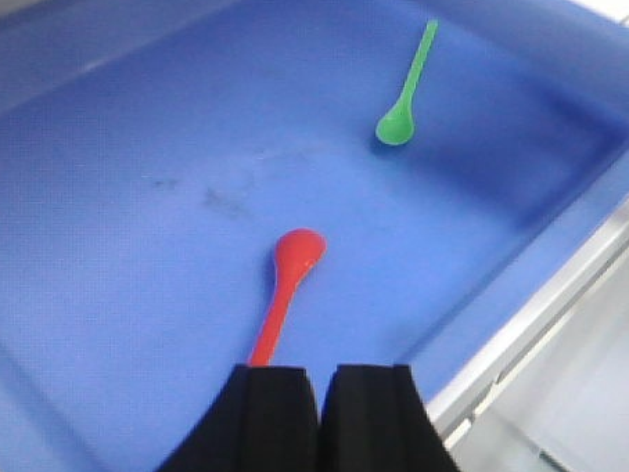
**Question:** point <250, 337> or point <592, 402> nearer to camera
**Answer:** point <250, 337>

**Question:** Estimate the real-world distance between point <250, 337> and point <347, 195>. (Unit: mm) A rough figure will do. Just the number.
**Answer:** 83

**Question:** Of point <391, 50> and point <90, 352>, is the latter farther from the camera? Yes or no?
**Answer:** No

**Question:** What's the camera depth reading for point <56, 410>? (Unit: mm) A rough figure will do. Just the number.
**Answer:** 228

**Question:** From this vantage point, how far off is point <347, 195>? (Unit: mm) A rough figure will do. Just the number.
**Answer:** 298

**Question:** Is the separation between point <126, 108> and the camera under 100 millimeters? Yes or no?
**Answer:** No

